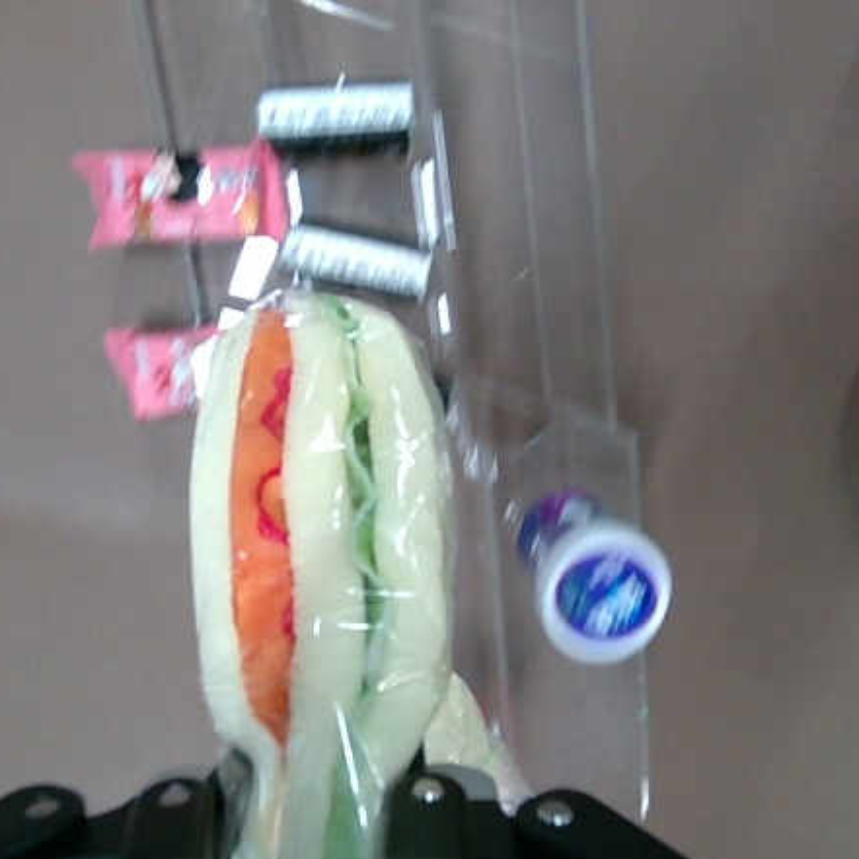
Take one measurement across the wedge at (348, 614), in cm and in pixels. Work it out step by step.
Physical size ≈ 4.5 cm
Edge pixels: (197, 614), (448, 614)
Size in pixels = 448 - 197 = 251 px
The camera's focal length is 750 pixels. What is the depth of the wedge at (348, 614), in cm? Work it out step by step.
Depth = focal length * physical size / size in pixels = 750 * 4.5 / 251 = 13.4 cm
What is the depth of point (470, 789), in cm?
11.0
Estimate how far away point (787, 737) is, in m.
0.596
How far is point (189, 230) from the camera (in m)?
0.444
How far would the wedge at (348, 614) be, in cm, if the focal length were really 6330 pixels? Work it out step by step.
Depth = focal length * physical size / size in pixels = 6330 * 4.5 / 251 = 113.5 cm
